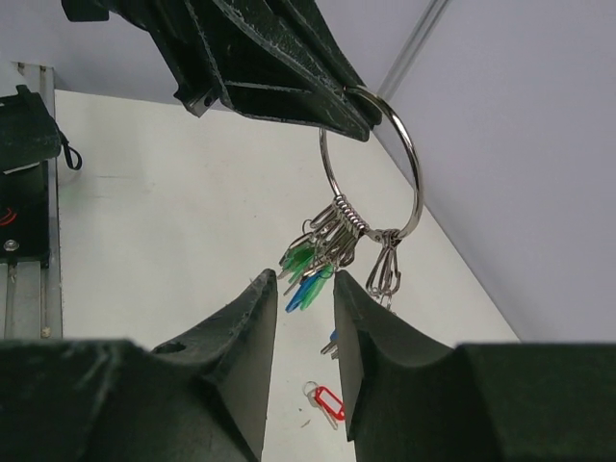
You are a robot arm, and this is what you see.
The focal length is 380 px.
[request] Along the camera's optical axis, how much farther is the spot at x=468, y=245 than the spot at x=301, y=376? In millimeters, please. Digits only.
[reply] 331
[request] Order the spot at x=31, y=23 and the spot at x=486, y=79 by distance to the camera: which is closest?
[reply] spot at x=31, y=23
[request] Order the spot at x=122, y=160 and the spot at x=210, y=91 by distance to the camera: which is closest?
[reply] spot at x=210, y=91
